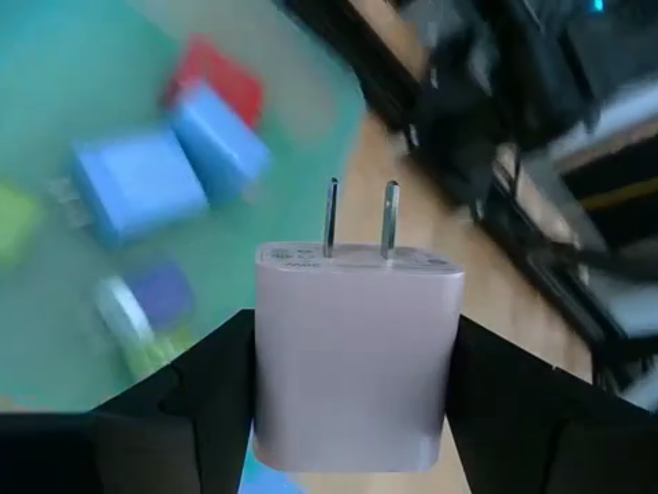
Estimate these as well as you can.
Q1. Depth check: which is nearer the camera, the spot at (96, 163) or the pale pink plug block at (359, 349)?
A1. the pale pink plug block at (359, 349)

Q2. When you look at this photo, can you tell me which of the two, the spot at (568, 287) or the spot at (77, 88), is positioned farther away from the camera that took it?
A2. the spot at (568, 287)

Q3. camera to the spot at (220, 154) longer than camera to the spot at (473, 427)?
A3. yes

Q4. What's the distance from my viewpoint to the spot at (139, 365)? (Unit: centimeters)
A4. 20.6 centimetres

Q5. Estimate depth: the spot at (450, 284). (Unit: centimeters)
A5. 8.8 centimetres

